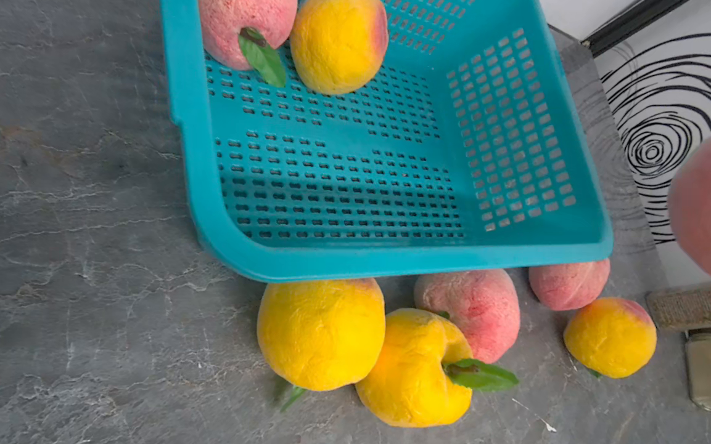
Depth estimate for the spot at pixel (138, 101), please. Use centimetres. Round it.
It's roughly 26 centimetres from the lens.
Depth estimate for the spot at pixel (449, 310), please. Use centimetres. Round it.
It's roughly 31 centimetres from the lens.
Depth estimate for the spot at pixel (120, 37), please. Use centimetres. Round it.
It's roughly 26 centimetres from the lens.
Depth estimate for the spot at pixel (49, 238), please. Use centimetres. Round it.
It's roughly 20 centimetres from the lens.
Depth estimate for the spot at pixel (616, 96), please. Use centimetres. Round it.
It's roughly 85 centimetres from the lens.
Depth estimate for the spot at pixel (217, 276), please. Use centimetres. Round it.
It's roughly 25 centimetres from the lens.
